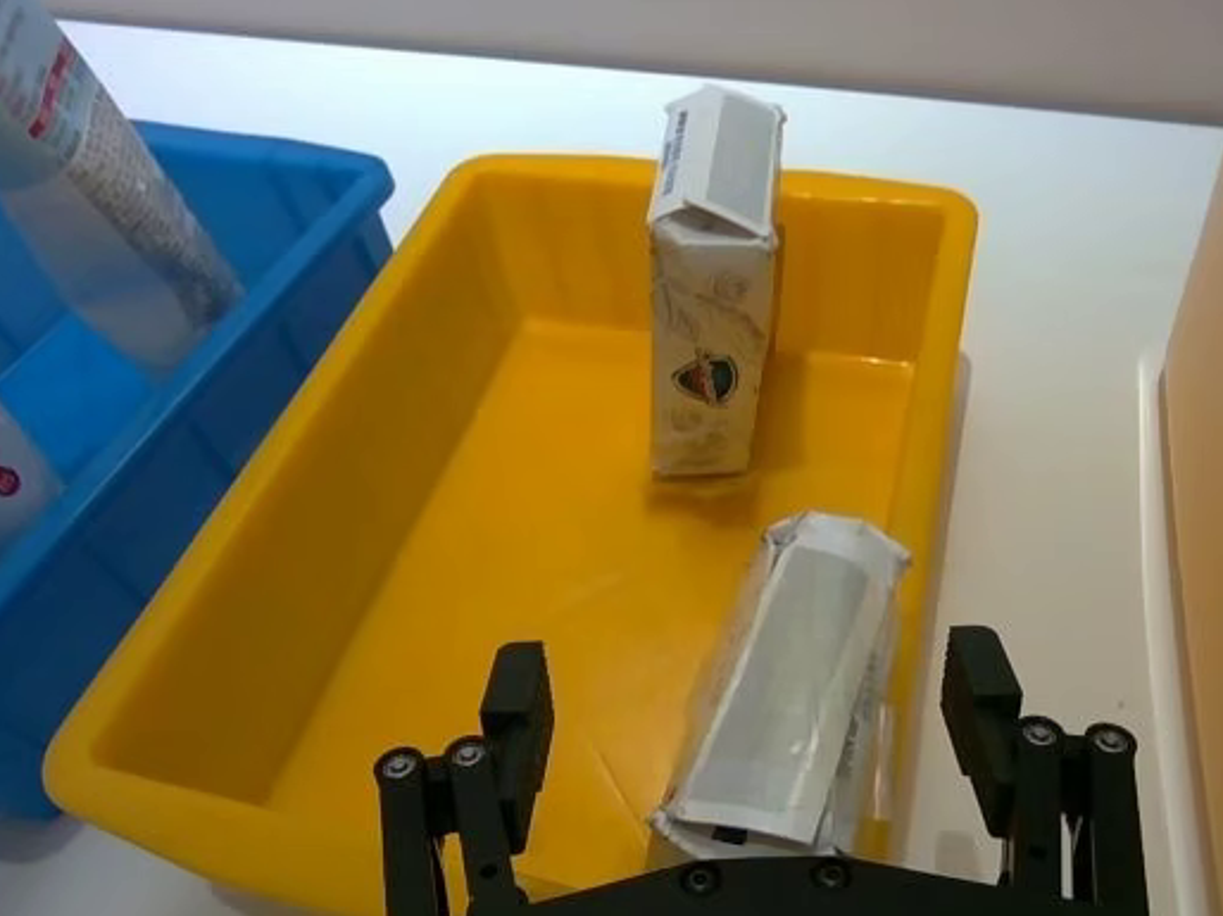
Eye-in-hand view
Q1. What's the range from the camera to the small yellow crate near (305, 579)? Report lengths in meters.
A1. It's 0.26 m away.

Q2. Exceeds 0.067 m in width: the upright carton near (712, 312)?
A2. no

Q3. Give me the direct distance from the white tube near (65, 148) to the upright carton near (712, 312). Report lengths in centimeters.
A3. I'd say 19 cm.

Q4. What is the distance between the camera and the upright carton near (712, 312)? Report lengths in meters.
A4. Roughly 0.25 m from the viewpoint.

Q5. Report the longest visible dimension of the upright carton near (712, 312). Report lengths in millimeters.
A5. 118 mm, roughly.

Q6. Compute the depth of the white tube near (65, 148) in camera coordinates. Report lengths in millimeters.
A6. Somewhere near 267 mm.

